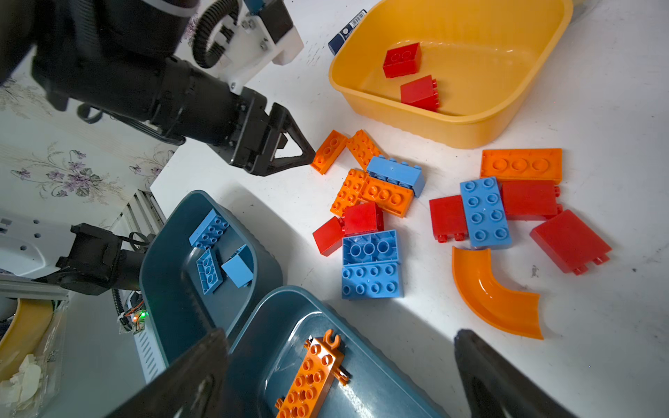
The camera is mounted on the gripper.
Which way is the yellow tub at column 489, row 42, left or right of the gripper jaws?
right
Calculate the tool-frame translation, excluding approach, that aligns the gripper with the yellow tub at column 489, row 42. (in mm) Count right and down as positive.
194, -127
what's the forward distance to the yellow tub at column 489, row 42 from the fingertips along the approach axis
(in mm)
288
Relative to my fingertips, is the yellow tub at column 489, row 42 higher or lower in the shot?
higher
